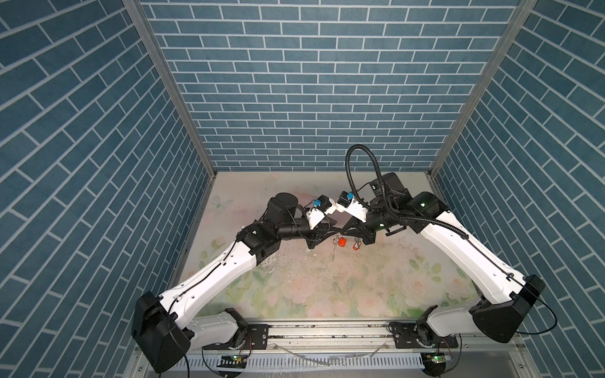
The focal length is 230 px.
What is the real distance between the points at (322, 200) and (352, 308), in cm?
46.5
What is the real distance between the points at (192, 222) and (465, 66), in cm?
130.7
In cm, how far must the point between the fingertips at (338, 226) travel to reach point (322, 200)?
14.0
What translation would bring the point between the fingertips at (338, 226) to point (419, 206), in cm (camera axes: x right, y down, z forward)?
15.1, -7.2, -19.7
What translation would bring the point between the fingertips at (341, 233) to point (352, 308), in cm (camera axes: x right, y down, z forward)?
5.5, 28.5, 12.4
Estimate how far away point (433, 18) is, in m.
0.75
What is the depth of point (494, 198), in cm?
85.4
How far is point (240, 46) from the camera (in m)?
0.81
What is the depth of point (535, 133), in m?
0.70
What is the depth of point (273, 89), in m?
0.92
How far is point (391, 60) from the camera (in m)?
0.84
